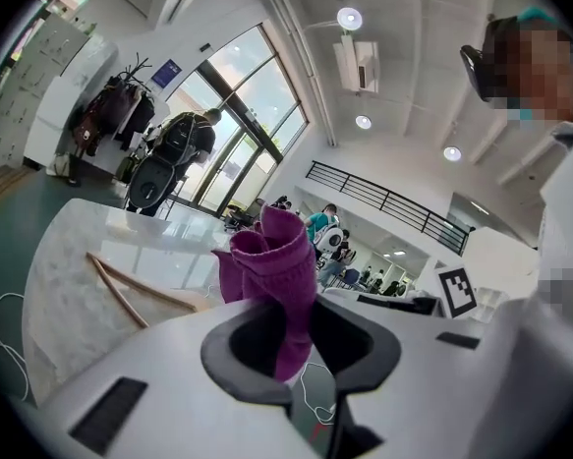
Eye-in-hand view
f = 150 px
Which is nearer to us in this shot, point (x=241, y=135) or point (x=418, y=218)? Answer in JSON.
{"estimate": "point (x=241, y=135)"}
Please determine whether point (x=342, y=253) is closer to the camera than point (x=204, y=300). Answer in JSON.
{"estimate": false}
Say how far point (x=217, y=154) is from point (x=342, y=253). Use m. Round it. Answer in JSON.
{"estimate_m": 3.8}
